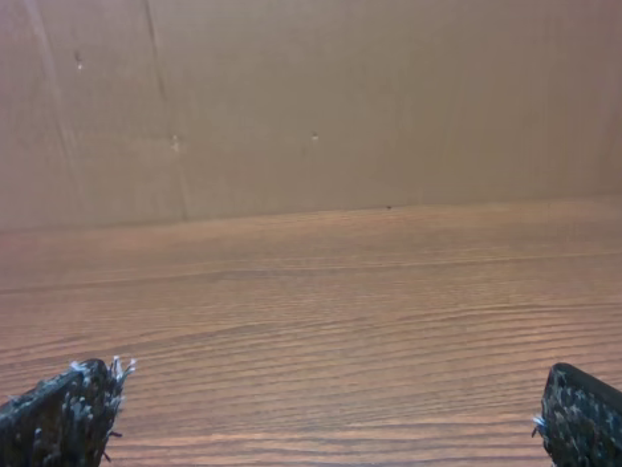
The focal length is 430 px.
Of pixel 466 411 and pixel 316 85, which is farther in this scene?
pixel 316 85

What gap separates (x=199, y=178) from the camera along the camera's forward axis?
61.6cm

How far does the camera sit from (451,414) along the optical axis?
29.9cm

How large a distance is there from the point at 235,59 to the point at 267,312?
1.070 ft

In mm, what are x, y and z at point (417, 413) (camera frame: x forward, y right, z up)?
(303, 76, -128)

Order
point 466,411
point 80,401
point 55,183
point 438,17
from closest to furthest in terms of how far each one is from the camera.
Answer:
point 80,401, point 466,411, point 438,17, point 55,183

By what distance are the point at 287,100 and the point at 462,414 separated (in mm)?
429

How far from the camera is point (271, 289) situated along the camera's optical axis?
0.46 metres

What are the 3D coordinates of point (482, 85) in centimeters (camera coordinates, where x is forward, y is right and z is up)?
(55.1, 22.6, 19.5)

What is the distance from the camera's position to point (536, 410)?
0.29m

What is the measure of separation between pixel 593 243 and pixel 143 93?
0.59 m

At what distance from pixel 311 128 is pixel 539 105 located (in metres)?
0.31

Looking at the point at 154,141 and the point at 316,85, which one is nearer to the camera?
the point at 316,85

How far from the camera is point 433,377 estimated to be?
33.2 cm

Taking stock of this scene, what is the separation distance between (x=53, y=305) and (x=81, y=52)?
313 millimetres

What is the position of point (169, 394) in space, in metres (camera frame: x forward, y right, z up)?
(0.341, -0.110, -0.125)

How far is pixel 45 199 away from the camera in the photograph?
63.2 centimetres

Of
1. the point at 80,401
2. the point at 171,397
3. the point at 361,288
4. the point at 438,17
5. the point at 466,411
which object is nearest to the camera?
the point at 80,401

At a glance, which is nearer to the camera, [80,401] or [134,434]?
[80,401]

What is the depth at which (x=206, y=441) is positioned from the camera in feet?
0.99

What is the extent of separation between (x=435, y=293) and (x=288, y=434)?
0.21 metres

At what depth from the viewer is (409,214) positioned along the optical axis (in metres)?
0.60

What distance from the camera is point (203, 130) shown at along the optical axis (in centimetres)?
58.7
